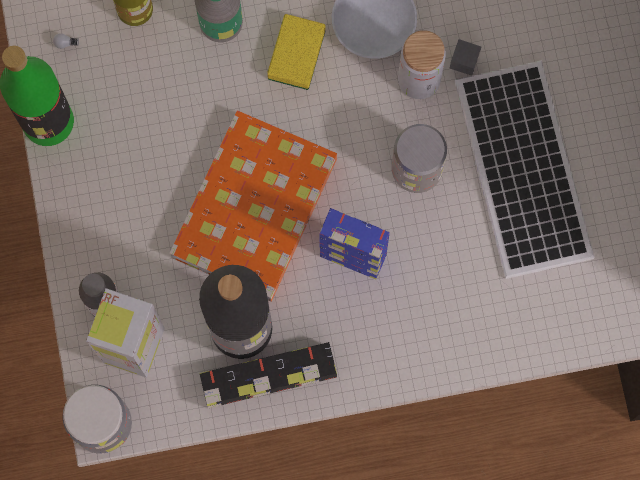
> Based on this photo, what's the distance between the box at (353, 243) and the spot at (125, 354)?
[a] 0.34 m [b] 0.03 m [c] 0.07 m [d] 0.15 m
[a]
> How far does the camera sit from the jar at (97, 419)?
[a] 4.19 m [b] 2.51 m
[b]
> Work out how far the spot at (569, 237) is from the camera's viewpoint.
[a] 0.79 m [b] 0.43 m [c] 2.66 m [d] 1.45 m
[c]
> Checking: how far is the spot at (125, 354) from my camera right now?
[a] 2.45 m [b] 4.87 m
[a]
